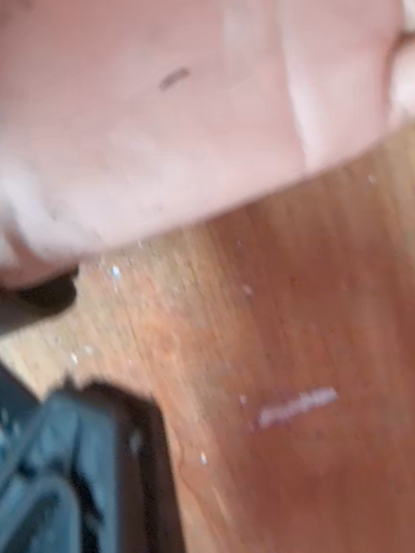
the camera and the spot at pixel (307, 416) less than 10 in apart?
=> Yes
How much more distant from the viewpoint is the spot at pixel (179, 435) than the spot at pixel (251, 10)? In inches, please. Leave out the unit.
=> 4.8
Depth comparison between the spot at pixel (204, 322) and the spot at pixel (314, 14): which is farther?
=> spot at pixel (204, 322)
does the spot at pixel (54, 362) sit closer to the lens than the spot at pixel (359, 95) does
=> No
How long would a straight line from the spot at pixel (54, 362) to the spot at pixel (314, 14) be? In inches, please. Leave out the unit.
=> 5.7
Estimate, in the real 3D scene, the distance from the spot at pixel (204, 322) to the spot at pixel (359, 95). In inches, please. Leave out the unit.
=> 3.9
